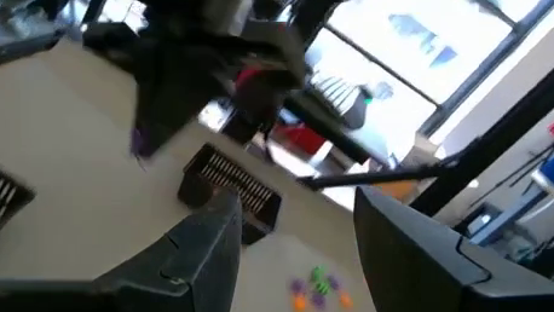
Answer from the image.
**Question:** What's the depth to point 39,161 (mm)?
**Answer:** 452

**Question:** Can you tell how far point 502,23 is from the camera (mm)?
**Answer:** 3099

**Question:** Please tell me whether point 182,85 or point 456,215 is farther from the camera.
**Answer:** point 456,215

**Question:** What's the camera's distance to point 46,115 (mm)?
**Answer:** 516

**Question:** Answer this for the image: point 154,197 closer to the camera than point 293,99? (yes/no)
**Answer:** yes

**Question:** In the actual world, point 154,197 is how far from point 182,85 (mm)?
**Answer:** 298

